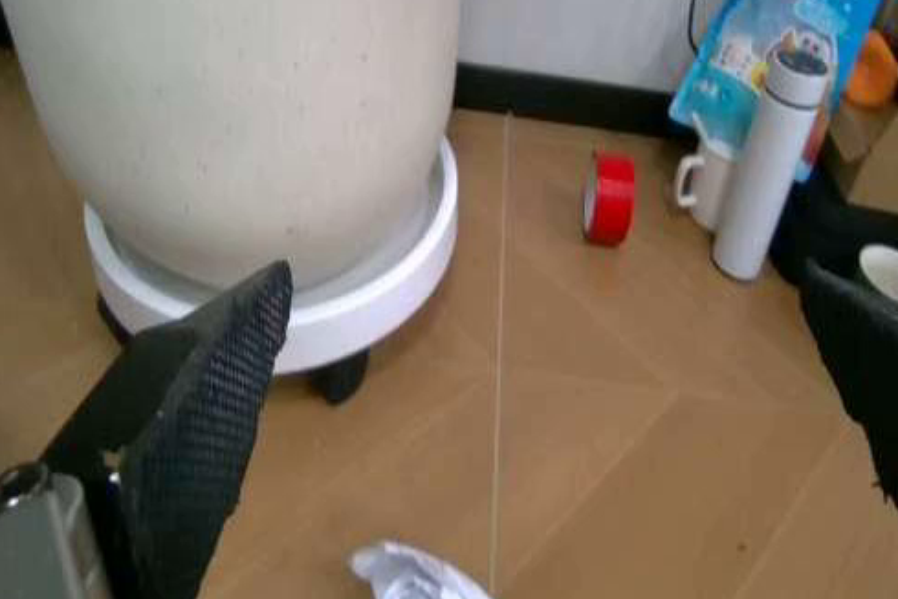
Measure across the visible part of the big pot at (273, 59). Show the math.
True span ≈ 34.4 cm
Endpoints: (19, 59), (455, 59)
Span in the image = 455 − 19 = 436 px
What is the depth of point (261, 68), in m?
0.410
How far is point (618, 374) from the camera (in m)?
0.666
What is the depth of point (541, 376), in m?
0.656
